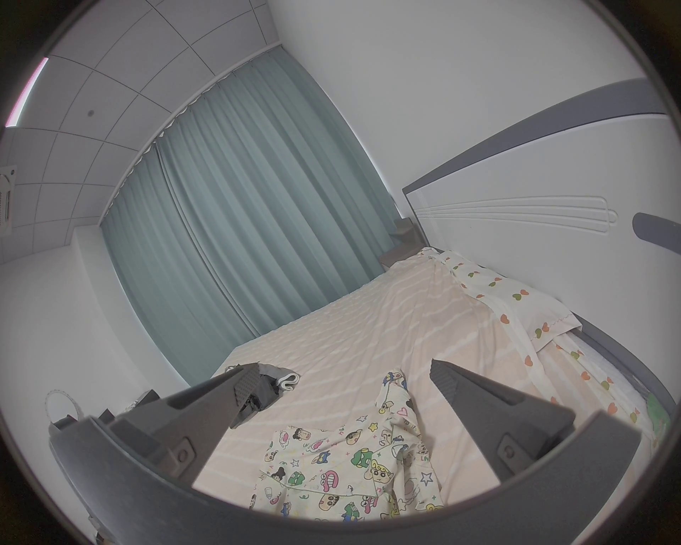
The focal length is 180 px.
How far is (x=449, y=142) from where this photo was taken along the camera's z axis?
0.445m

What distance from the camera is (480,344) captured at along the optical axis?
312mm

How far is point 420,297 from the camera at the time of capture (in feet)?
1.984

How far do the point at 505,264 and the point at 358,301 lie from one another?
0.793 m

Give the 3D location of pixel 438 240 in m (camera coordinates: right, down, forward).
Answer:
(0.574, -0.187, 0.984)

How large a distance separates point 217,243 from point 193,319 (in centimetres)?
95.8

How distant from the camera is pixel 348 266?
159.2 centimetres

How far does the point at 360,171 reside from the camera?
1426mm

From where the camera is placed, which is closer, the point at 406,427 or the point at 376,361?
the point at 406,427

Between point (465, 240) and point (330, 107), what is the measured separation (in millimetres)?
1544

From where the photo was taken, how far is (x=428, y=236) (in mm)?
1117

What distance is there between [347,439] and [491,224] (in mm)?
709

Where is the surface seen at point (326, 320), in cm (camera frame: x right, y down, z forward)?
(-8.7, 29.6, 112.0)

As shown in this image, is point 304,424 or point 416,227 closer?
point 304,424

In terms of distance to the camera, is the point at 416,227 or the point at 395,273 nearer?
the point at 395,273

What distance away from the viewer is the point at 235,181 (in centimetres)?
137.7

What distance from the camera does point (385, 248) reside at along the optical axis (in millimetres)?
1628

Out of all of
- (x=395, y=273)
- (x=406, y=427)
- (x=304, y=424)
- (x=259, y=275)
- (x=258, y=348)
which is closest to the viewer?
(x=406, y=427)

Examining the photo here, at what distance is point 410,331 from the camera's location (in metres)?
0.497

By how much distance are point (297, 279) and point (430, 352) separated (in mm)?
1349

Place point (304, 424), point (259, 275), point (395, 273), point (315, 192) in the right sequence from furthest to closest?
1. point (259, 275)
2. point (315, 192)
3. point (395, 273)
4. point (304, 424)

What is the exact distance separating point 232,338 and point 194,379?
3.733ft

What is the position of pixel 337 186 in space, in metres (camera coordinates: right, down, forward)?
(-0.022, -0.723, 1.453)
